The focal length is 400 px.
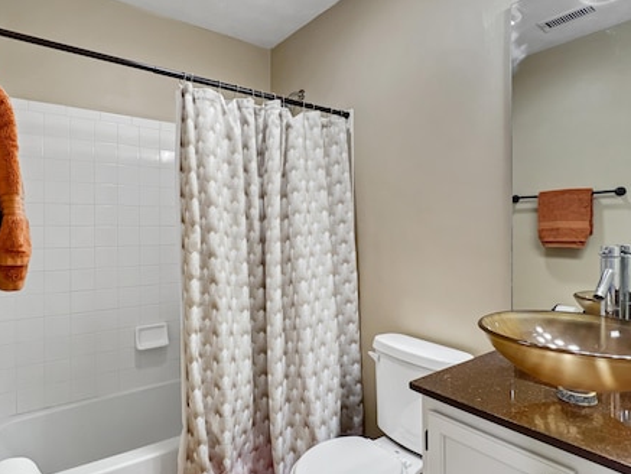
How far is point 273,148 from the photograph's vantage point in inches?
71.7

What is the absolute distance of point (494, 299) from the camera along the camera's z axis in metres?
1.55

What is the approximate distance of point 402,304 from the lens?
191 centimetres

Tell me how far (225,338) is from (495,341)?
107 cm

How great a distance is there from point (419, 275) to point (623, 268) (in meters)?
0.82

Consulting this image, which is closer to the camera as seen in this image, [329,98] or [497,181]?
[497,181]

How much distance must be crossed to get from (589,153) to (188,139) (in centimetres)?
143

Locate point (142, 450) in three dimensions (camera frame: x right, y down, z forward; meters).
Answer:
(-0.73, 0.89, 1.68)

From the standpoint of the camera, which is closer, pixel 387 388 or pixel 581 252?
pixel 581 252

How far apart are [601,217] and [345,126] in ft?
4.06

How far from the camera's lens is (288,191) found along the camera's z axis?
6.18ft

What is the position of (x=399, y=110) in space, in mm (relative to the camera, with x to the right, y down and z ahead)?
(399, -605, 1894)

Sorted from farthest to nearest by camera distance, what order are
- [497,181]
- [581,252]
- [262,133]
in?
1. [262,133]
2. [497,181]
3. [581,252]

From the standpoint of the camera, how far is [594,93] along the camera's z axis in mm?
1270

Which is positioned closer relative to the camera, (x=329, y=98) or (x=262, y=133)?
(x=262, y=133)

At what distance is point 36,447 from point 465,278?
86.7 inches

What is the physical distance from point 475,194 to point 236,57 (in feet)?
6.04

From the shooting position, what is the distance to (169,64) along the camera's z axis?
7.71ft

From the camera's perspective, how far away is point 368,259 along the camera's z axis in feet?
6.83

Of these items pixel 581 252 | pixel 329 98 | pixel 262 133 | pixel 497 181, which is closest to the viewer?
pixel 581 252

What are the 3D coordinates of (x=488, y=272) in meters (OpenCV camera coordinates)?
(0.68, 0.14, 1.57)

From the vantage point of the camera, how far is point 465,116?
1.64 metres

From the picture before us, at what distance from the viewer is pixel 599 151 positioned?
126 centimetres
